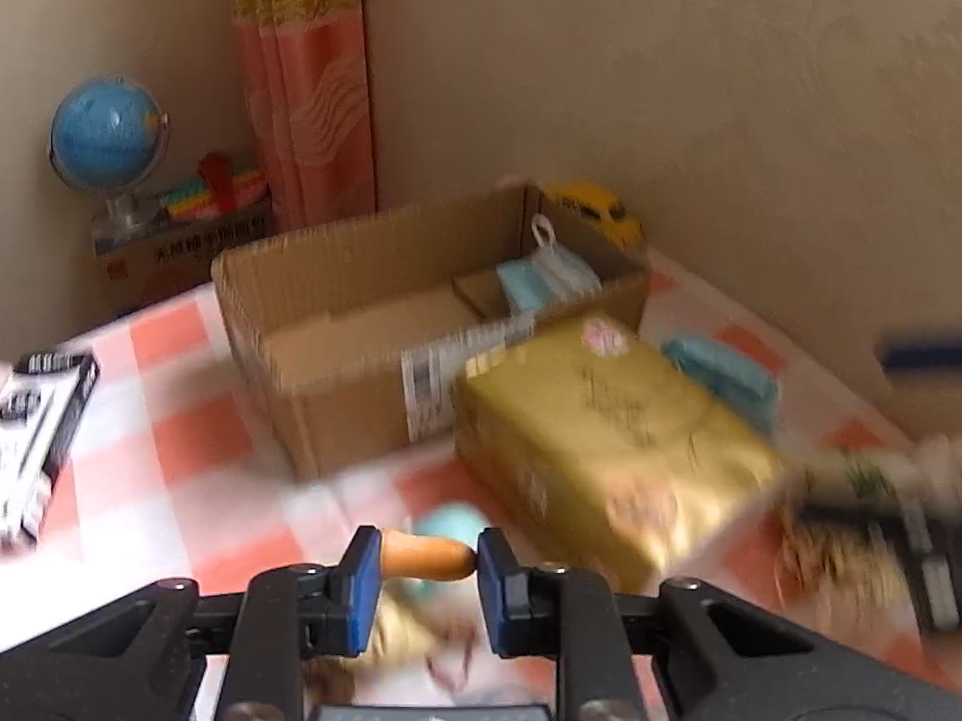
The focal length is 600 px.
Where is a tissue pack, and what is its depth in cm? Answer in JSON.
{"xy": [608, 454], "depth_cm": 23.6}
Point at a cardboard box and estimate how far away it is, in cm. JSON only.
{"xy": [356, 333], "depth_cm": 39.2}
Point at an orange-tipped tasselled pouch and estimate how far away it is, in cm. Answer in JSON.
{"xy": [425, 557], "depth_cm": 15.1}
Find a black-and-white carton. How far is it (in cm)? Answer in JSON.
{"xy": [16, 438], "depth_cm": 30.9}
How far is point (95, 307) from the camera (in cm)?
115.5
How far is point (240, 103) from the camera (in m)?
1.081
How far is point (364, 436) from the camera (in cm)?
29.7
